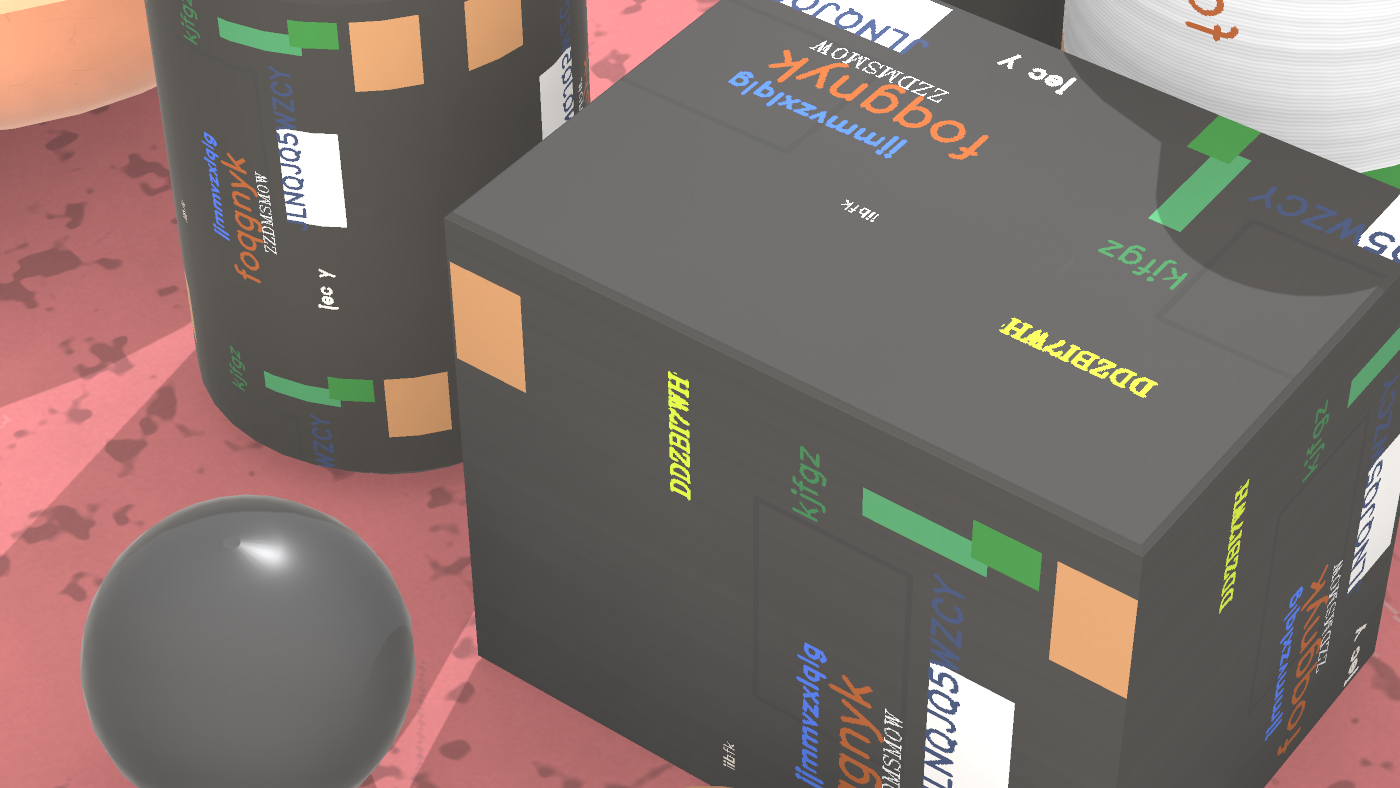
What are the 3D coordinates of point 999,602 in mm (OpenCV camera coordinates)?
(34, 24, 375)

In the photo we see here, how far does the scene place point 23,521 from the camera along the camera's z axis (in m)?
0.473

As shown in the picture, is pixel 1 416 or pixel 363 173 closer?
pixel 363 173

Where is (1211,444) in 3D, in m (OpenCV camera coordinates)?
(0.057, 0.006, 0.367)

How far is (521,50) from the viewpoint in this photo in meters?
0.434

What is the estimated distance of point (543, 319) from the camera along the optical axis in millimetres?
399

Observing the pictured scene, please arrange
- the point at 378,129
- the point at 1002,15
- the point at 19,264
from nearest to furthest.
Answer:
the point at 378,129
the point at 1002,15
the point at 19,264

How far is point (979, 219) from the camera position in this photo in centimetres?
39.8

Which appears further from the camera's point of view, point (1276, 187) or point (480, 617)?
point (480, 617)

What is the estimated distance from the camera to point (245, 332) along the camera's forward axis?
462 mm

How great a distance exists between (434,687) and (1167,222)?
122mm

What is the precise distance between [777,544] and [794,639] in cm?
1.5

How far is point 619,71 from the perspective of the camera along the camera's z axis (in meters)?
0.553

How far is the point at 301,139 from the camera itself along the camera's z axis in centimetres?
43.2

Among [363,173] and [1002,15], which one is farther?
[1002,15]

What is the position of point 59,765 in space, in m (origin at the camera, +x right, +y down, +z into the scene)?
(-0.086, 0.050, 0.438)

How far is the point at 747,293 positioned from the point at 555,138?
0.038 metres

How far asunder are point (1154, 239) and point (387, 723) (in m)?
0.114

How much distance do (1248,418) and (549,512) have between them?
3.81 inches

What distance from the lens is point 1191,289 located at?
1.271ft

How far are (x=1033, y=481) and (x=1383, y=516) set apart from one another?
0.270 feet

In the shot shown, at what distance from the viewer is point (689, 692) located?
42.5cm

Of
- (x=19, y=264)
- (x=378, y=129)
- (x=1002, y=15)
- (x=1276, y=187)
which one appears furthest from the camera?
(x=19, y=264)
